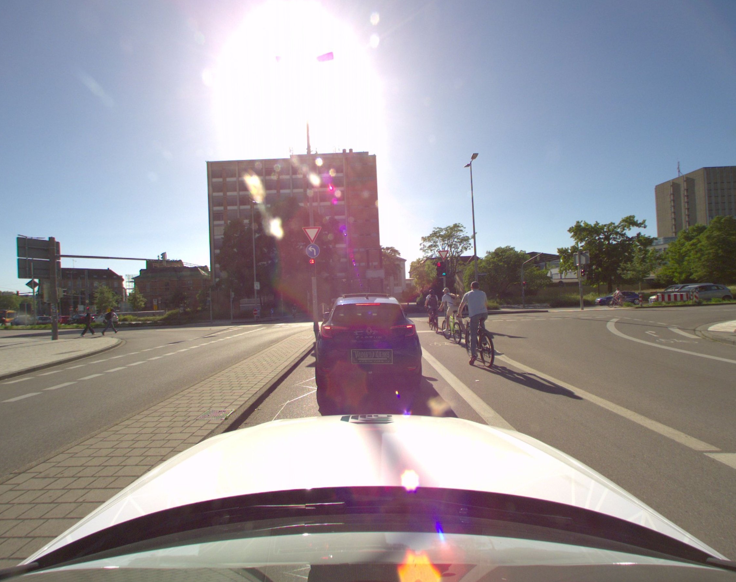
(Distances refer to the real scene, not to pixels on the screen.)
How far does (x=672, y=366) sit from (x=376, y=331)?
632 centimetres

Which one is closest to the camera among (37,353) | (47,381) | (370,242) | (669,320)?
(47,381)

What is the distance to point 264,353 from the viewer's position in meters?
8.10

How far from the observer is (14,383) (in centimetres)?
671

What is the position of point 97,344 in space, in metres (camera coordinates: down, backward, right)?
(2.39, -14.03, -12.31)

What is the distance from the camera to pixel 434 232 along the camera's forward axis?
2616 inches

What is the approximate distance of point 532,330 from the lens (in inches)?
501

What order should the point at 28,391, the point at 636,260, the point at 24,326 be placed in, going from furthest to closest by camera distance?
1. the point at 24,326
2. the point at 636,260
3. the point at 28,391

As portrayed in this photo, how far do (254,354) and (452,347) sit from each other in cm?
553

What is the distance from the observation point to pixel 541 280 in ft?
153

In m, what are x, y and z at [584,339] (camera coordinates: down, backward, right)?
(1.53, -10.23, 6.92)

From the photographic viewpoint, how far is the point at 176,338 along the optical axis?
1563 centimetres

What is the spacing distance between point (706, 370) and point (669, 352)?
2.14 meters

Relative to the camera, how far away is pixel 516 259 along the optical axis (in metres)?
41.5

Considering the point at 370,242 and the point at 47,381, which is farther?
the point at 370,242

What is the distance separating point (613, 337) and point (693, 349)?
2338 millimetres

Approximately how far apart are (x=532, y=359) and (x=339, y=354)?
4.98 m

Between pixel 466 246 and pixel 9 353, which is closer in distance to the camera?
pixel 9 353

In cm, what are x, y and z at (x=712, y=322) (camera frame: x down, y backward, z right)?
(121, -1239, 1322)

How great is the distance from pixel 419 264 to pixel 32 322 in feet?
230

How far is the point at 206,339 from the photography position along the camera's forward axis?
45.8 ft

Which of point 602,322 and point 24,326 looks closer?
point 602,322

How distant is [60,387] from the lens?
624cm
